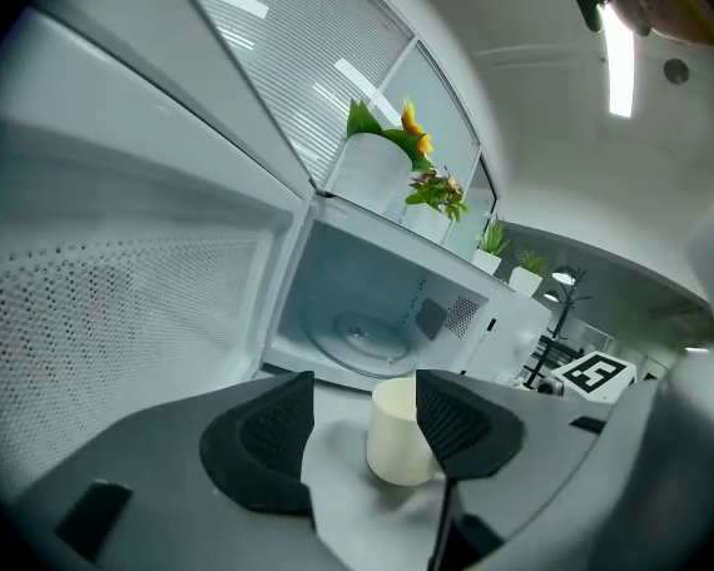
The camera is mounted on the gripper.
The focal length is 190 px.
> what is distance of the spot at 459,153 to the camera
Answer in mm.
1188 mm.
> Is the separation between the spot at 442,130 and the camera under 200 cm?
Yes.
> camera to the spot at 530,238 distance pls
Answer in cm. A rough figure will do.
184 cm.
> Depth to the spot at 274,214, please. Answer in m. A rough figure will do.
0.13 m.
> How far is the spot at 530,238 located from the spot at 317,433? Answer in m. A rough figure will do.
2.91 m.
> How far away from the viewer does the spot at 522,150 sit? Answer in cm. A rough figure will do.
171 cm.
